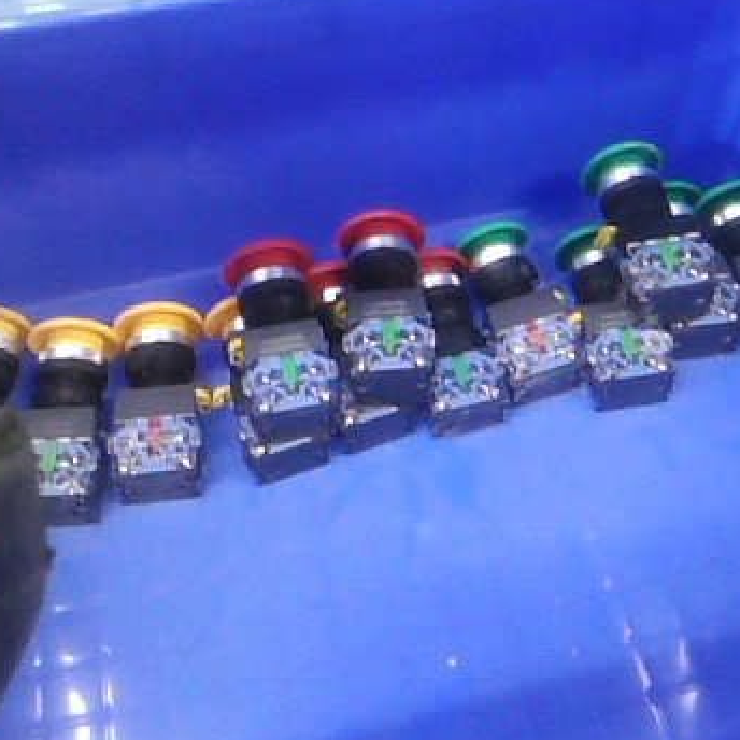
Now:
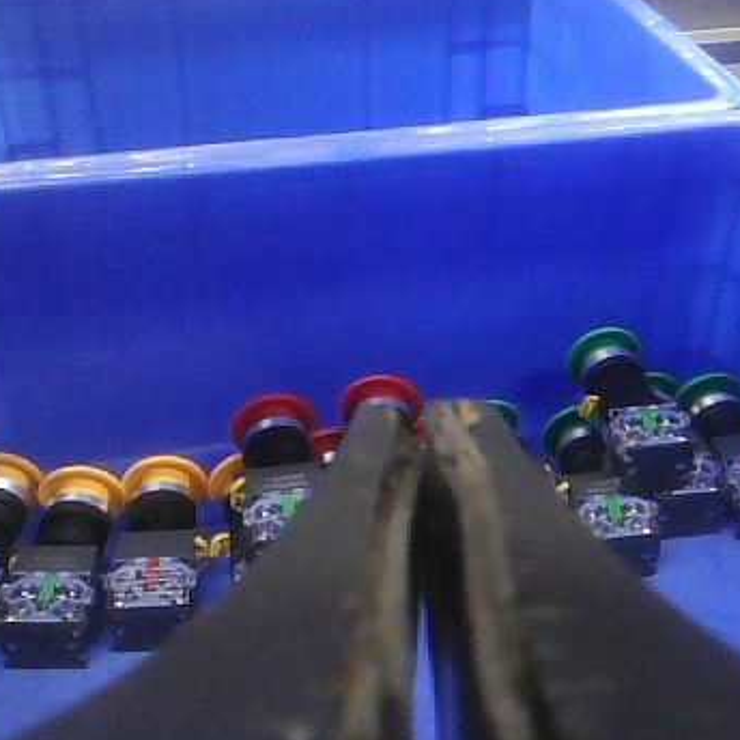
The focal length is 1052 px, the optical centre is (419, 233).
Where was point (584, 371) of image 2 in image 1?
[599, 191]
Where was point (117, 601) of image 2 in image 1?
[121, 466]
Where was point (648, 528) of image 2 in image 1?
[663, 363]
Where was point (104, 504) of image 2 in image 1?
[98, 355]
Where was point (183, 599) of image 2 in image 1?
[189, 460]
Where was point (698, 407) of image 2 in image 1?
[720, 218]
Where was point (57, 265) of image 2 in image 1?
[7, 116]
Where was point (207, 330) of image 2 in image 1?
[187, 166]
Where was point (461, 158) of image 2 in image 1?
out of view
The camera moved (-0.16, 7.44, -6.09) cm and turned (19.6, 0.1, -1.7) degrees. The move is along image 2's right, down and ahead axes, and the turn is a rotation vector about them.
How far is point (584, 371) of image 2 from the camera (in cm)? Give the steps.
Match in image 1: (599, 191)
Lens distortion: small
Without the rotation = (599, 191) rotated by (-19.6, -0.1, 1.7) degrees = (601, 567)
Parallax in y = 567 - 371 = 196 px
Pixels from centre = 567 - 233 = 334 px
Depth = (focal length * move down - pixels from centre * move ahead) / parallax = (1052 * 7.44 - 334 * (-6.09)) / 196 = (7826.88 - (-2034.06)) / 196 = 9860.94 / 196 = 50.3 cm
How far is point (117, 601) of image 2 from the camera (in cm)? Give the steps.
Match in image 1: (121, 466)
Lens distortion: small
Without the rotation = (121, 466) rotated by (-19.6, -0.1, 1.7) degrees = (60, 882)
Parallax in y = 882 - 601 = 281 px
Pixels from centre = 882 - 233 = 649 px
Depth = (focal length * move down - pixels from centre * move ahead) / parallax = (1052 * 7.44 - 649 * (-6.09)) / 281 = (7826.88 - (-3952.41)) / 281 = 11779.29 / 281 = 41.9 cm
